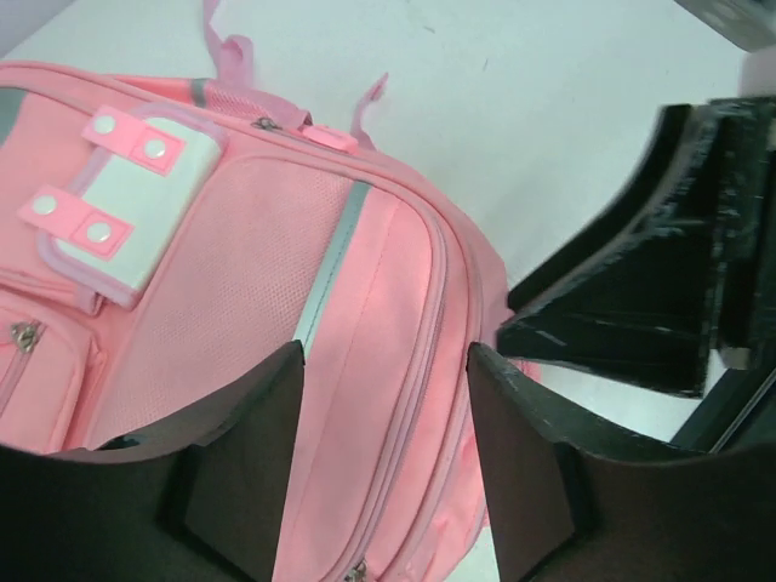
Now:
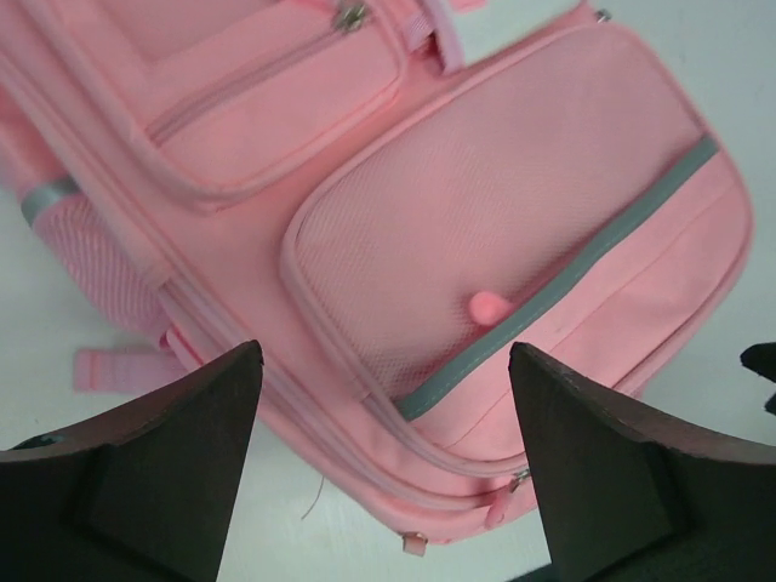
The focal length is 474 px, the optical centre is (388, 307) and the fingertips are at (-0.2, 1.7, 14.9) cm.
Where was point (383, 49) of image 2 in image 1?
[59, 344]
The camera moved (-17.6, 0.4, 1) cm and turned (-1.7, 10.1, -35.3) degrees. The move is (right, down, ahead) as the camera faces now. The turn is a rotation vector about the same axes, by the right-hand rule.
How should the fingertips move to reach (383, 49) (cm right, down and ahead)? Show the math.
In image 1: (59, 344)
Lens distortion: small
Corrected for the turn = (59, 344) rotated by (1.7, -10.1, 35.3) degrees = (-28, 80)
Shift in x = -28 - 383 = -411 px
Pixels from centre = -28 - 388 = -416 px
Depth = (focal length * move right - pixels from centre * move ahead) / shift = (474 * (-17.6) - (-416) * 1) / (-411) = (-8342.4 - (-416)) / (-411) = -7926.4 / (-411) = 19.3 cm
Right of the camera ≈ -0.2 cm
Down from the camera ≈ -10.7 cm
Offset = (right, down, depth) - fingertips = (-0.2, -10.7, 19.3) - (-0.2, 1.7, 14.9) = (0.0, -12.4, 4.4) cm
If I closed now, would that point be between the fingertips? no
